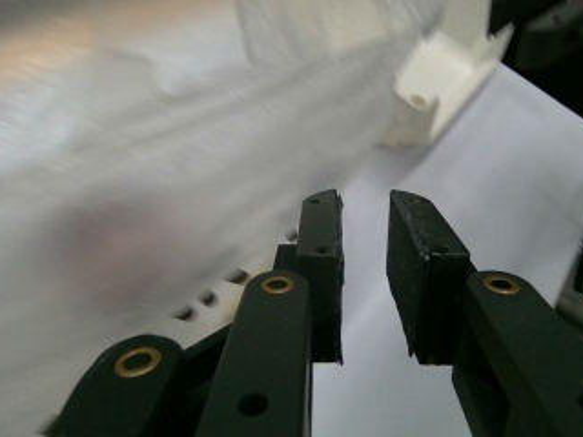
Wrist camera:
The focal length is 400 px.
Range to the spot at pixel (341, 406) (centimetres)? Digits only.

28.4

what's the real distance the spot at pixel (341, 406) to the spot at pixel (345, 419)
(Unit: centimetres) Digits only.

0.9

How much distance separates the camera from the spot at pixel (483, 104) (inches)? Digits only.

19.1

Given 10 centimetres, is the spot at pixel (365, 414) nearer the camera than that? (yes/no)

no

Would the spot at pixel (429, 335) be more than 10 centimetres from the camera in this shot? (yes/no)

no

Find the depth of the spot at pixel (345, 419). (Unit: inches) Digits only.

11.0

